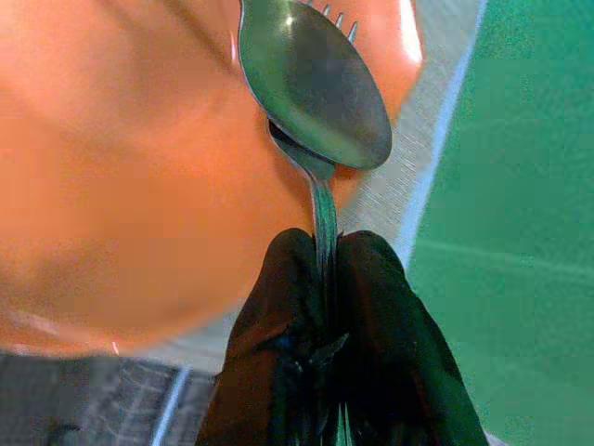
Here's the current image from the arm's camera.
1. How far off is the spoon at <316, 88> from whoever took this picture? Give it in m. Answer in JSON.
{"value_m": 0.125}
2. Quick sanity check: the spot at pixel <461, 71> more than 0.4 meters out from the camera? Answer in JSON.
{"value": false}
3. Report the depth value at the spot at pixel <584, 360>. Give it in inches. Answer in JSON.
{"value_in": 5.7}
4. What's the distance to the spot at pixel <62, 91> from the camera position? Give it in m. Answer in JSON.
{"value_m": 0.114}
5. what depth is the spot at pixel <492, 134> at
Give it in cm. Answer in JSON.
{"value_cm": 20.7}
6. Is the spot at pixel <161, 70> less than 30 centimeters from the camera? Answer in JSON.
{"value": true}
